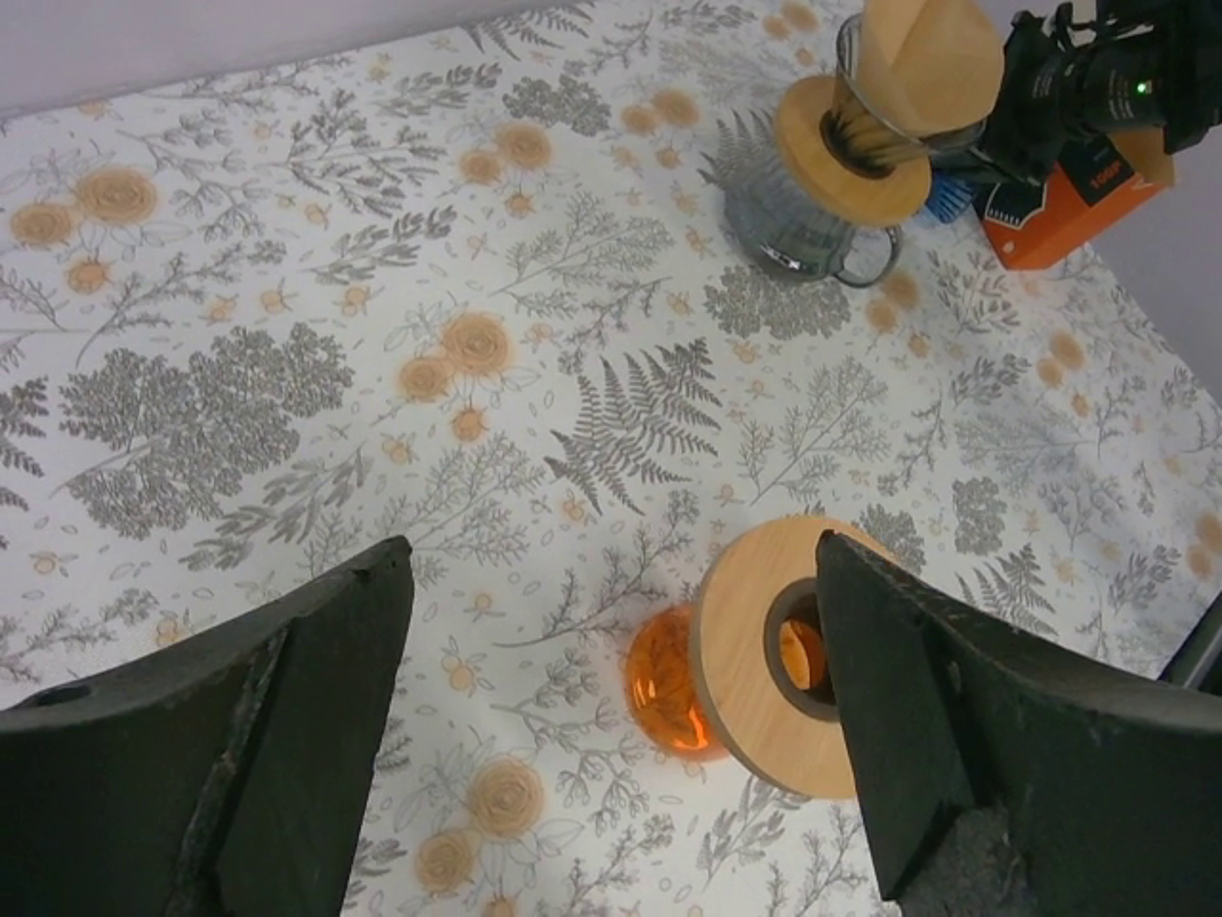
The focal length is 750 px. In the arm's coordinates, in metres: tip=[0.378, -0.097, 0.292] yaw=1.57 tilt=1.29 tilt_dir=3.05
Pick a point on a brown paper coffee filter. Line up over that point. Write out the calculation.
Brown paper coffee filter: pixel (928, 48)
Going straight down, the gripper lands at: (464, 703)
Error right in the picture ~ 0.230 m
Error up in the picture ~ 0.365 m
Picture right, in the arm's axes = (cos(yaw), sin(yaw)) = (cos(1.57), sin(1.57)) = (0.001, 1.000)
Picture up, in the arm's axes = (-sin(yaw), cos(yaw)) = (-1.000, 0.001)
Move = error right * picture right + error up * picture up = 0.230 * (0.001, 1.000) + 0.365 * (-1.000, 0.001) = (-0.365, 0.230) m
Target = tip + move = (0.378, -0.097) + (-0.365, 0.230) = (0.013, 0.133) m
Distance to move = sqrt((-0.365)**2 + 0.230**2) = 0.431 m
Lined up to begin with (within 0.02 m)? 0.431 >= 0.02, so no
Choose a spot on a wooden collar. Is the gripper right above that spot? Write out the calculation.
Wooden collar: pixel (762, 660)
Going straight down, the gripper lands at: (464, 703)
Error right in the picture ~ 0.107 m
Error up in the picture ~ 0.006 m
Picture right, in the arm's axes = (cos(yaw), sin(yaw)) = (cos(1.57), sin(1.57)) = (0.001, 1.000)
Picture up, in the arm's axes = (-sin(yaw), cos(yaw)) = (-1.000, 0.001)
Move = error right * picture right + error up * picture up = 0.107 * (0.001, 1.000) + 0.006 * (-1.000, 0.001) = (-0.006, 0.107) m
Target = tip + move = (0.378, -0.097) + (-0.006, 0.107) = (0.372, 0.010) m
Distance to move = sqrt((-0.006)**2 + 0.107**2) = 0.107 m
Lined up (within 0.02 m)? 0.107 >= 0.02, so no
